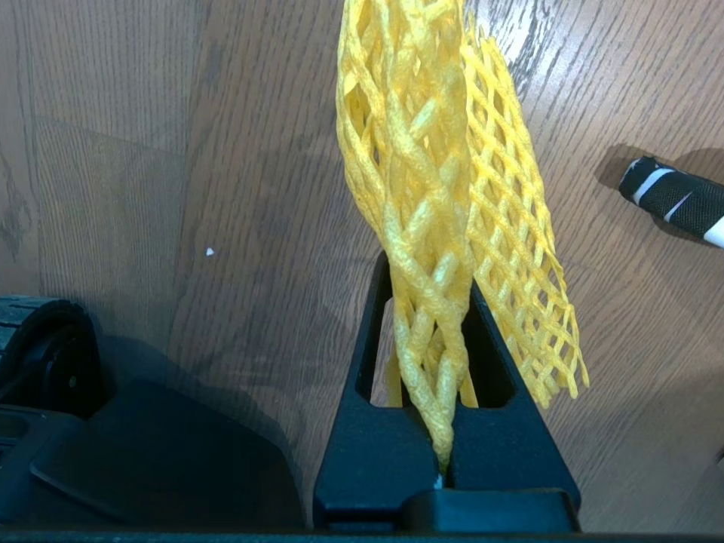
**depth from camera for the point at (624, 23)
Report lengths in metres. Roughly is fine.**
Estimated at 0.34 m.

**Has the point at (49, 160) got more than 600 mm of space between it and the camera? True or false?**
False

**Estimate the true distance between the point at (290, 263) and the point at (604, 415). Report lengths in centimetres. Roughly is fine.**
37 cm or so.

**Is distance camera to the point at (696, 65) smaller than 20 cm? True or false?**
False

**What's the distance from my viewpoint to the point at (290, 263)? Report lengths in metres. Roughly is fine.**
0.45 m from the camera.

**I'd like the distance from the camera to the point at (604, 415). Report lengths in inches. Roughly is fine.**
The point at (604, 415) sits about 20 in away.

